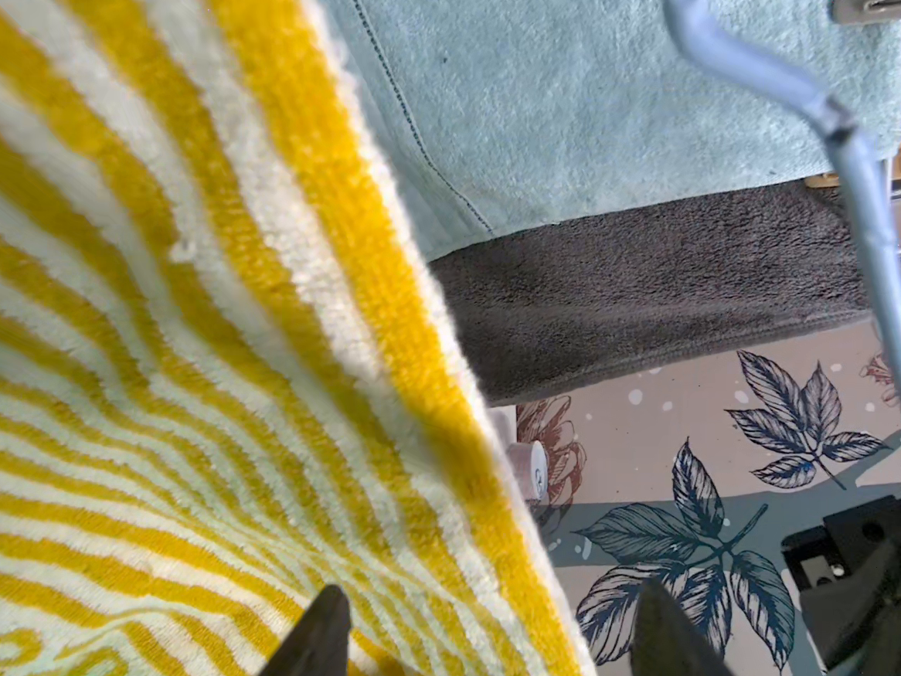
<question>How far left/right must the TCP travel to sit in line with the dark grey towel seen at (x=582, y=300), in centimeters?</question>
<answer>6cm to the right</answer>
<question>How far left/right must the TCP travel to sit in line with the yellow-and-white striped towel seen at (x=118, y=406), in centimeters?</question>
<answer>9cm to the left</answer>
<question>If the end effector travels 40cm straight along where it's pointed, does it stop short of the dark grey towel seen at (x=582, y=300)?</question>
<answer>no</answer>
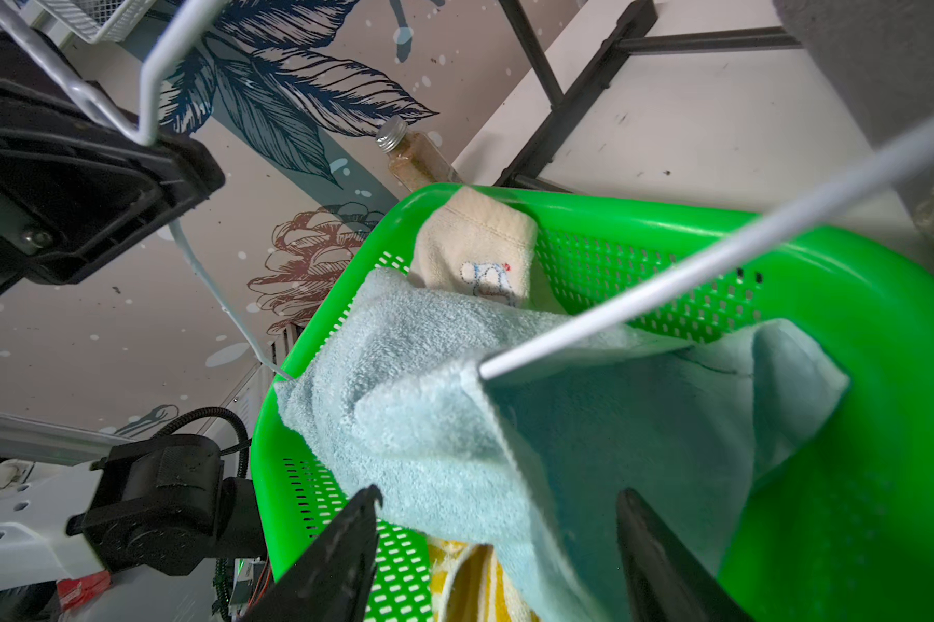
<question>How far left/right must the TCP travel to sit in line with the yellow-striped towel seen at (x=475, y=594), in centimeters?</question>
<answer>1cm to the left</answer>
<question>How far left/right must the TCP travel to sit in line with the basket seen at (x=866, y=538), in centimeters?</question>
<answer>12cm to the right</answer>
<question>If the end effector travels 7.2cm straight along where it's pointed, does it stop short of the yellow-striped towel seen at (x=475, y=594)?</question>
<answer>no</answer>
